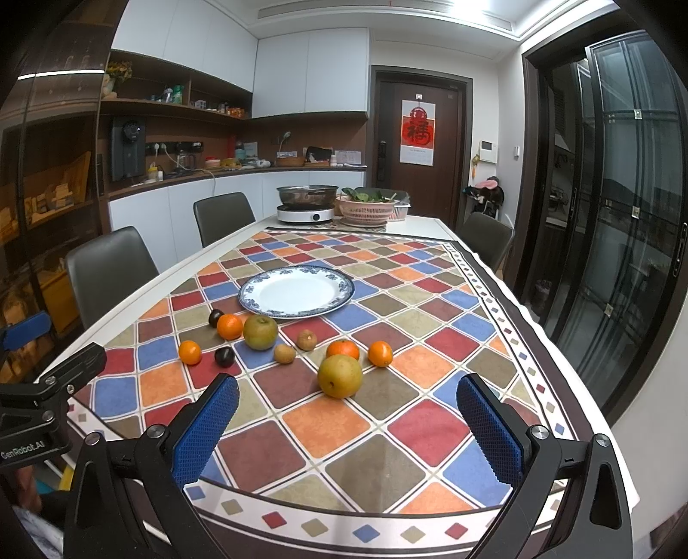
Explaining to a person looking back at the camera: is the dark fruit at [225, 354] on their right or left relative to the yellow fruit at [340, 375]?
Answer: right
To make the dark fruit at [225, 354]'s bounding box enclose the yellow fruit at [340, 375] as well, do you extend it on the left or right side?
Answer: right
